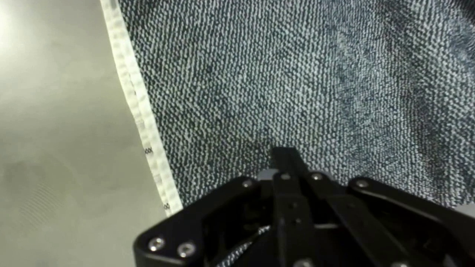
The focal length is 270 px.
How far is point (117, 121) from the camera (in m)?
0.18
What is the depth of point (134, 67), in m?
0.18
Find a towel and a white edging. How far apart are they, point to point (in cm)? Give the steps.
Towel: pixel (241, 93), depth ≈ 19.2 cm
White edging: pixel (139, 111), depth ≈ 18.5 cm
Gap in the image plane ≈ 7.0 cm
Depth gap = 19.2 − 18.5 = 0.7 cm
Straight-line distance = √(gap in the image plane² + depth gap²) = √(7.0² + 0.7²) = 7.0 cm
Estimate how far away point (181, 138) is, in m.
0.18
